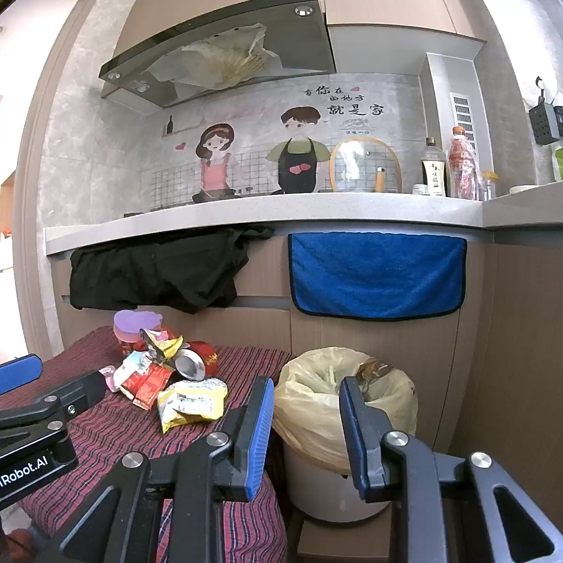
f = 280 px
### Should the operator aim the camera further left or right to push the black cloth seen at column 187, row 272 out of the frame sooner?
right

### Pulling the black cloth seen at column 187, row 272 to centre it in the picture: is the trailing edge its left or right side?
left

